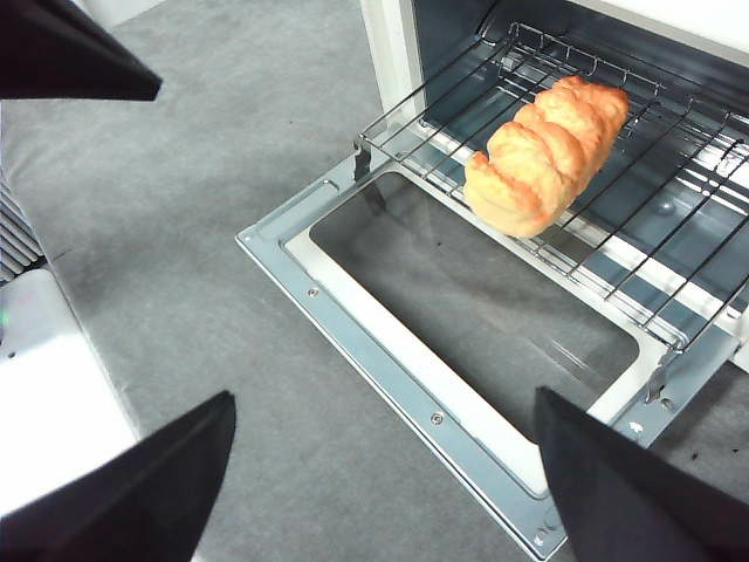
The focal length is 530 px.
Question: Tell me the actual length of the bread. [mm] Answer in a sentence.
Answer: Measured end to end, the bread is approximately 104 mm.

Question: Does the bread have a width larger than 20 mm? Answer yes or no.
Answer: Yes

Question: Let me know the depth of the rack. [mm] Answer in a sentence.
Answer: From where the picture was taken, the rack is about 355 mm away.

